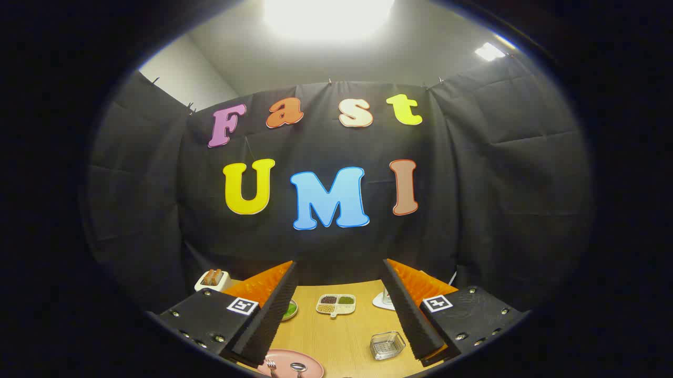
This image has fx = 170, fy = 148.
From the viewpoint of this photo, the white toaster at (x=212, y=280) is 16.8 inches away.
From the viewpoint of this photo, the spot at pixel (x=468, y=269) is 24.0 inches away.
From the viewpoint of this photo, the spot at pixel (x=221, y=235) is 28.8 inches away.
